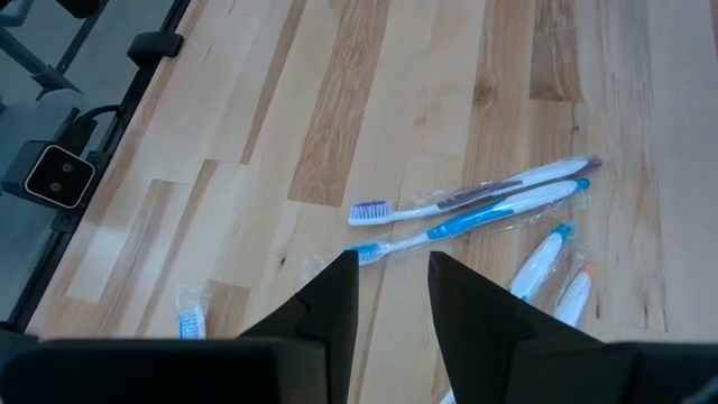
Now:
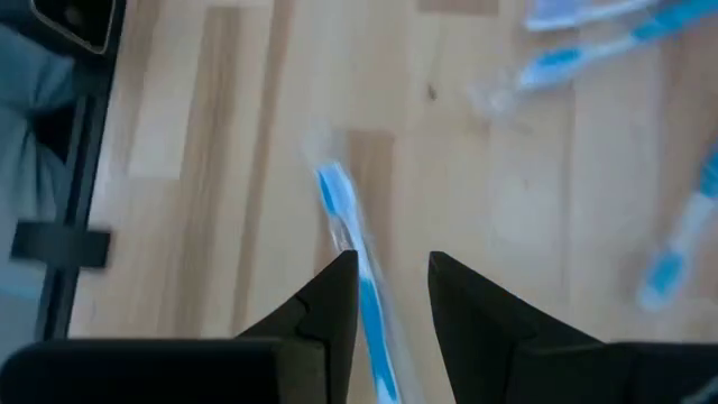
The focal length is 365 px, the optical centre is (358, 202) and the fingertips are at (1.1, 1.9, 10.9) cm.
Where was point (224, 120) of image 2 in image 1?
[139, 265]
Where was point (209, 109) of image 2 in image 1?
[131, 256]
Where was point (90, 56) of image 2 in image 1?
[65, 208]
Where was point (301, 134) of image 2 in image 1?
[185, 280]
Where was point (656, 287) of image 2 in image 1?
out of view
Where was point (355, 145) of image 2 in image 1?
[222, 292]
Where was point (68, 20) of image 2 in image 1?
[52, 189]
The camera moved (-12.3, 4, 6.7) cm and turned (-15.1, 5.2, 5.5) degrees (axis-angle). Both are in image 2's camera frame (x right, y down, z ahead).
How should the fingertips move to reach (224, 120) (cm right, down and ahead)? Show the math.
In image 1: (139, 265)
Lens distortion: small
Corrected for the turn = (139, 265) rotated by (15.1, -5.2, -5.5) degrees = (99, 192)
Parallax in x = 99 - 224 = -125 px
Pixels from centre = 99 - 358 = -259 px
Depth = (focal length * move right - pixels from centre * move ahead) / parallax = (365 * (-12.3) - (-259) * 6.7) / (-125) = (-4489.5 - (-1735.3)) / (-125) = -2754.2 / (-125) = 22.0 cm
Right of the camera = (x - centre x) * depth / focal length = (224 - 358) * 22.0 / 365 = -8.1 cm
Down from the camera = (y - centre y) * depth / focal length = (120 - 202) * 22.0 / 365 = -4.9 cm
From the fingertips = (right, down, depth) - fingertips = (-8.1, -4.9, 22.0) - (1.1, 1.9, 10.9) = (-9.2, -6.8, 11.1) cm
Between the fingers? no
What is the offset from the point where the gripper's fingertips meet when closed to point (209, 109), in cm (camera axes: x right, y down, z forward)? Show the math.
In image 1: (131, 256)
Lens distortion: small
Corrected for the turn = (131, 256) rotated by (15.1, -5.2, -5.5) degrees = (87, 184)
Parallax in x = 87 - 209 = -122 px
Pixels from centre = 87 - 358 = -271 px
Depth = (focal length * move right - pixels from centre * move ahead) / parallax = (365 * (-12.3) - (-271) * 6.7) / (-122) = (-4489.5 - (-1815.7)) / (-122) = -2673.8 / (-122) = 21.9 cm
Right of the camera = (x - centre x) * depth / focal length = (209 - 358) * 21.9 / 365 = -8.9 cm
Down from the camera = (y - centre y) * depth / focal length = (109 - 202) * 21.9 / 365 = -5.6 cm
From the fingertips = (right, down, depth) - fingertips = (-8.9, -5.6, 21.9) - (1.1, 1.9, 10.9) = (-10.0, -7.5, 11.0) cm
Between the fingers? no
